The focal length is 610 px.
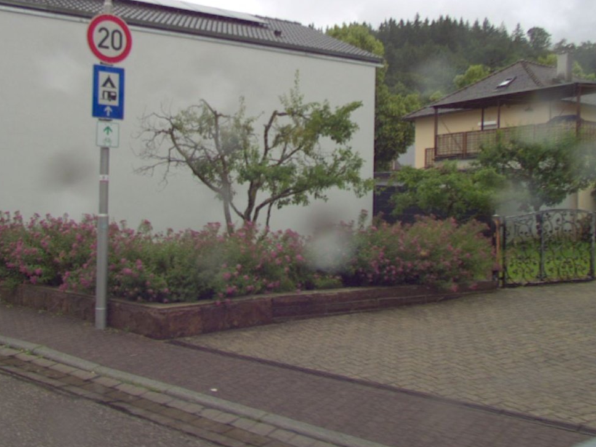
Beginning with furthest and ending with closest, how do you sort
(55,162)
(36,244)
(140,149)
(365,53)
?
(365,53) → (140,149) → (55,162) → (36,244)

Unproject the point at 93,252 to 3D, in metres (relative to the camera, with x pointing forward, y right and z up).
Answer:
(8.20, -2.81, -0.40)

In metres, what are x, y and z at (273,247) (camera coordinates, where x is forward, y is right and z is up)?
(7.83, -0.33, -0.29)

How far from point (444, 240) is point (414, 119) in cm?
2848

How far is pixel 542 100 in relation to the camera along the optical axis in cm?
3072

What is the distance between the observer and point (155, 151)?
11.4 metres

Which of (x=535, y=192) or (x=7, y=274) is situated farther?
(x=535, y=192)

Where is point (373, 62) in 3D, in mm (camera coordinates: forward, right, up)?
(17296, 2080, 4370)

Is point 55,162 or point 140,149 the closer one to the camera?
point 55,162

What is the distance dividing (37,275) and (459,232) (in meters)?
6.55

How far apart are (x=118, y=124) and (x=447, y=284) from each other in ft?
25.9

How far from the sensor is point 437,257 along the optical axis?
937 centimetres

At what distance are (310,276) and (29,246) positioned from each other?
12.7 feet

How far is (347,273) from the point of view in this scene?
8.73 m

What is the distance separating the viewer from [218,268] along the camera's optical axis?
293 inches

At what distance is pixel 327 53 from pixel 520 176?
6.74 metres

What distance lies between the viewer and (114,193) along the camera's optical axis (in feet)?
43.8

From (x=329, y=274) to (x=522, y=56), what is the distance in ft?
102

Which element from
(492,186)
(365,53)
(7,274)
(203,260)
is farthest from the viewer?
(365,53)

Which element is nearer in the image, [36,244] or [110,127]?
[36,244]

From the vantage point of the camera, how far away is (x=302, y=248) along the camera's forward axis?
25.8 ft

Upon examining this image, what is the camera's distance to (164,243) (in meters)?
7.43

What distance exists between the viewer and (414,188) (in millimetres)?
16195
